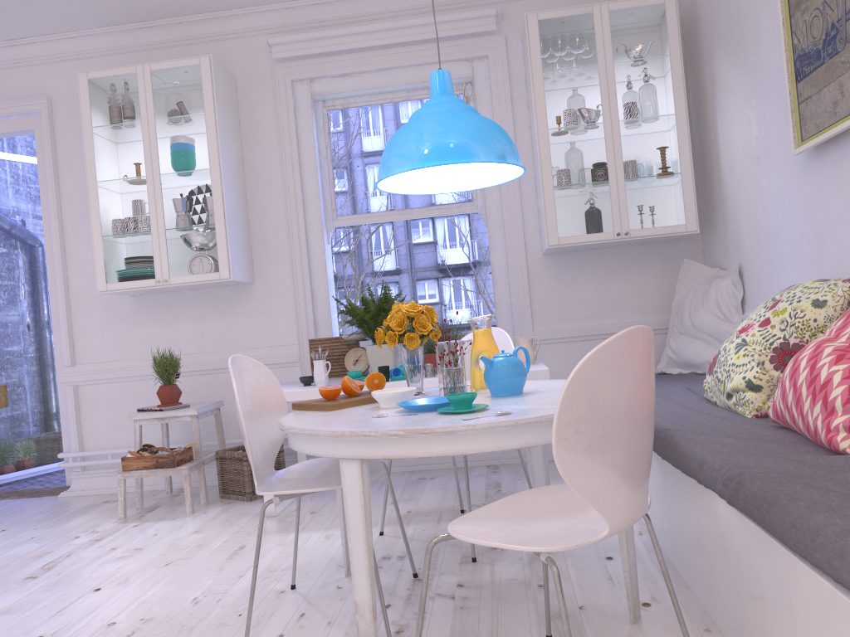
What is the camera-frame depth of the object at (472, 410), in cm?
208.2
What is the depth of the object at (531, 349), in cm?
387.8
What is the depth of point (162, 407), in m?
4.210
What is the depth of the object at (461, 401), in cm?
208.2
